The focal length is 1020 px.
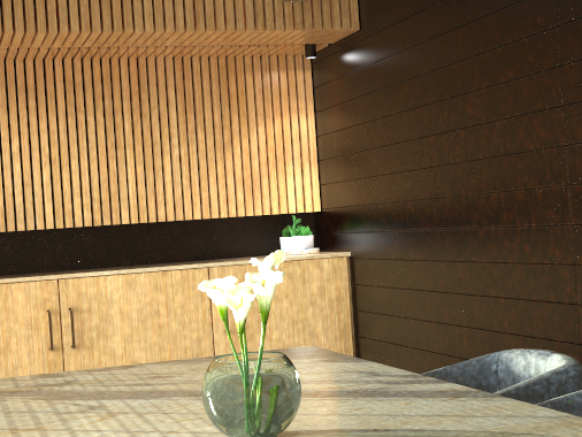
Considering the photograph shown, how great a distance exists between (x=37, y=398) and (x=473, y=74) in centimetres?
377

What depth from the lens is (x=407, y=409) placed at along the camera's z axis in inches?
130

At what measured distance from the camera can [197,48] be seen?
8.53 m

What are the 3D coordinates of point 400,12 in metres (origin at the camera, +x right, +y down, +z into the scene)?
(0.80, -1.51, 7.52)

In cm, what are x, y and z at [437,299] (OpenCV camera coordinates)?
(103, 57, 726)

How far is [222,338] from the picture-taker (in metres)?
8.33

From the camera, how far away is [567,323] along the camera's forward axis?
19.0 feet

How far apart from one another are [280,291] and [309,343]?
1.68 feet

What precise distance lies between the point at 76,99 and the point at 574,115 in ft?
14.8

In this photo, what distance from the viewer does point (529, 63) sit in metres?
5.99

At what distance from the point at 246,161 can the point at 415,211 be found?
209 cm

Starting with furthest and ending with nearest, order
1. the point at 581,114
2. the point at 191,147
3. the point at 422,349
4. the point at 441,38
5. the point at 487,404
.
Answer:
1. the point at 191,147
2. the point at 422,349
3. the point at 441,38
4. the point at 581,114
5. the point at 487,404

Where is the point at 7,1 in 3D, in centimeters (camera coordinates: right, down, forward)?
(-205, -157, 731)

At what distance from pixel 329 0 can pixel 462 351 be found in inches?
118

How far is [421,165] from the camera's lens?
736 centimetres

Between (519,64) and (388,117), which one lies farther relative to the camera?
(388,117)

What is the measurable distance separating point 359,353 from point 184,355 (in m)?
1.51

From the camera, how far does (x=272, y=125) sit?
916cm

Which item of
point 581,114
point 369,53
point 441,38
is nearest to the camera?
point 581,114

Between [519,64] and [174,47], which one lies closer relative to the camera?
[519,64]

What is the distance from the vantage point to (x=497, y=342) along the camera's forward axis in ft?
21.4

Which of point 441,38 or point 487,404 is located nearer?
point 487,404

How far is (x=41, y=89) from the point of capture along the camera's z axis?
8.49m
